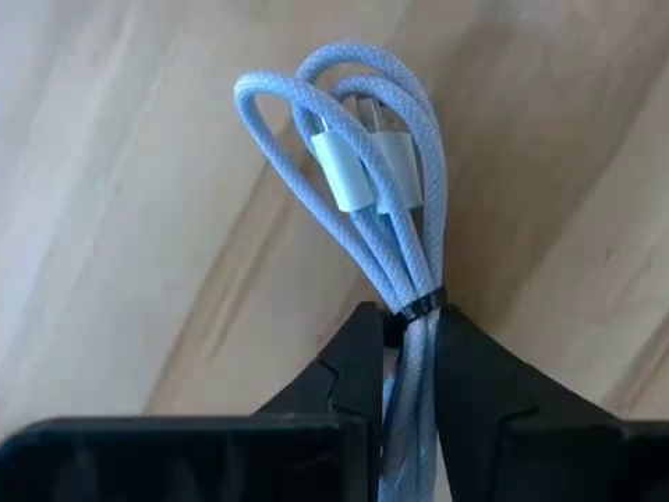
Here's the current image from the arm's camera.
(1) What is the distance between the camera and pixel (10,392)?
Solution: 5.0in
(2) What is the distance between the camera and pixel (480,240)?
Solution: 4.1in
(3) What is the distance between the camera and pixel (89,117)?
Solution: 4.4in
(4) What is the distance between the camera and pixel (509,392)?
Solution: 2.5in
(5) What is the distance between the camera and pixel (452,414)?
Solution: 3.1in
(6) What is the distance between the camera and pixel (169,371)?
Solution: 4.7in
